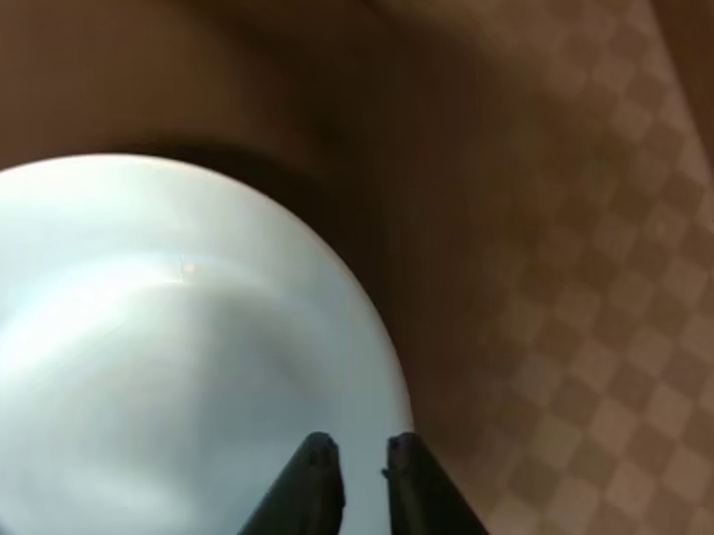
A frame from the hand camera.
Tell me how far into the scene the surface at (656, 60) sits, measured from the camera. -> roughly 19 centimetres
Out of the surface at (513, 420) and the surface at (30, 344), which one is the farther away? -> the surface at (513, 420)
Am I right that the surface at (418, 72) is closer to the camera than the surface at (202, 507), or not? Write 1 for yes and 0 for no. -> 0
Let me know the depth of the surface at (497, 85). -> roughly 18 centimetres
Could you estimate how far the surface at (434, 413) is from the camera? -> roughly 16 centimetres
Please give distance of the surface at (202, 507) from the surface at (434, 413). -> roughly 6 centimetres
